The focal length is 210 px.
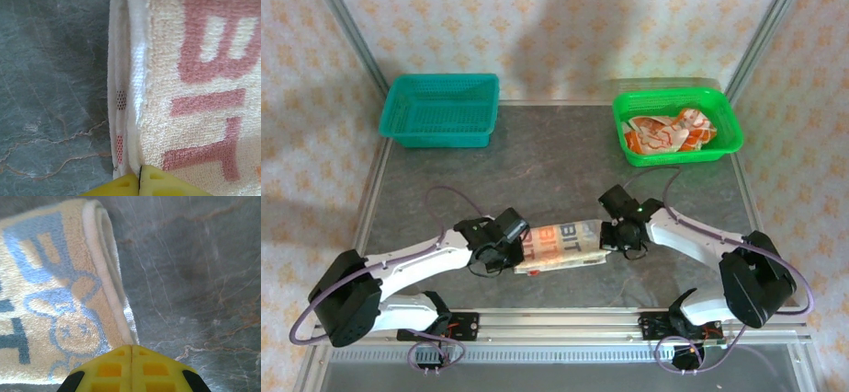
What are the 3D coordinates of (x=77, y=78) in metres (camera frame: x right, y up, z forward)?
(-0.027, 0.010, 0.109)

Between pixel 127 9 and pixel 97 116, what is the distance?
6.0cm

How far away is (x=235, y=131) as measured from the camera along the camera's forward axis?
0.107 metres

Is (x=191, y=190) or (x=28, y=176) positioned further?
(x=28, y=176)

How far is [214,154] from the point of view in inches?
4.18

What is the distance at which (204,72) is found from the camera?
9.2 cm

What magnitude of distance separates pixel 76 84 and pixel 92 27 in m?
0.030

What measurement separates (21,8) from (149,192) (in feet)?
0.309

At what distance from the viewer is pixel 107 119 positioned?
0.119 m

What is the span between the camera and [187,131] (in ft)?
0.327

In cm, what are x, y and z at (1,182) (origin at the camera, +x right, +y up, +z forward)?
(-7.1, -4.6, 11.6)

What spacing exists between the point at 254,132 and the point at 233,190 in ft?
0.106

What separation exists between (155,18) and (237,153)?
82 millimetres

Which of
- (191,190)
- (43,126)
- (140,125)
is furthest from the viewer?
(43,126)

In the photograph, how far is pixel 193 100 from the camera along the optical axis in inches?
3.74

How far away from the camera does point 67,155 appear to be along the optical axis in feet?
0.393

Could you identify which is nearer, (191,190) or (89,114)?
(191,190)

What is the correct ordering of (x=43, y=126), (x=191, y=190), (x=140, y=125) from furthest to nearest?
(x=43, y=126)
(x=140, y=125)
(x=191, y=190)

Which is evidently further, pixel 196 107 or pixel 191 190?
pixel 196 107

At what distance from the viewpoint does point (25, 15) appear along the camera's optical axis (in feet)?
0.318

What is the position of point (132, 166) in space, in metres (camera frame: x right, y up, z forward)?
(0.001, -0.030, 0.093)

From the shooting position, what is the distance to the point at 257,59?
96 millimetres

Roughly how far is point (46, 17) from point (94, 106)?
4.9cm
